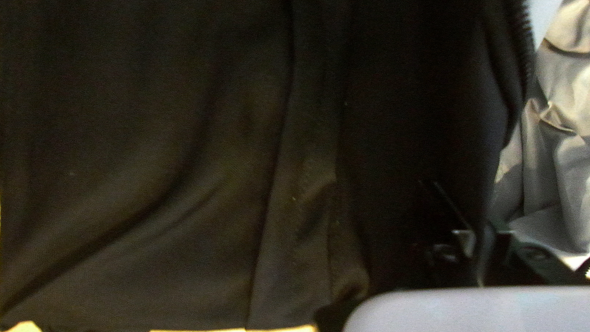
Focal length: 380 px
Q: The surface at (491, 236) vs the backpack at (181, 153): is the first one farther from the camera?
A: No
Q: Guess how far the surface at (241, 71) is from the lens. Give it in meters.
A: 0.19 m
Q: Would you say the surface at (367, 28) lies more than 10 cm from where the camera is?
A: Yes
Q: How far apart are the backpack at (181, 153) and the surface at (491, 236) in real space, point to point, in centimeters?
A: 14 cm
